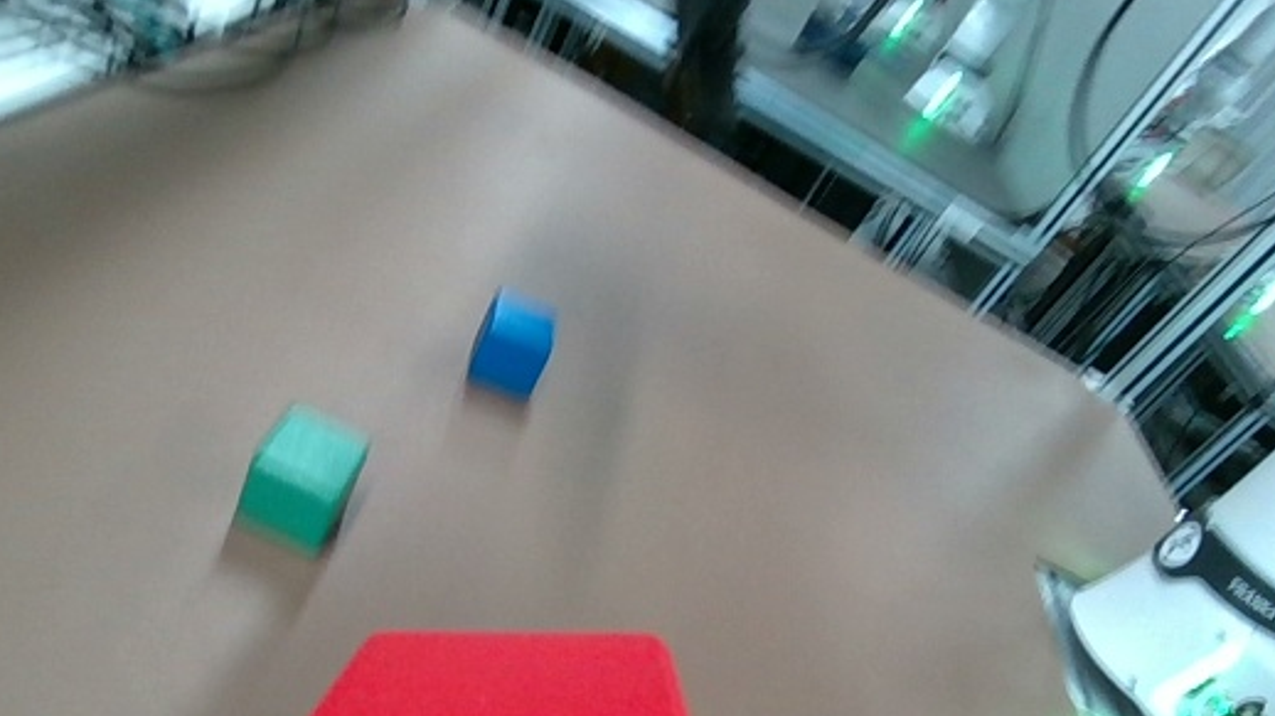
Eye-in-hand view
Is the green cube seen at x=308, y=473's width under 2.4 centimeters? Yes or no?
=> no
Hey, how wide's the blue cube seen at x=510, y=343 (centimetres)?
=> 5
Could you work out the distance between the blue cube seen at x=510, y=343 and the green cube seen at x=308, y=473 (centimetres)?
=> 23
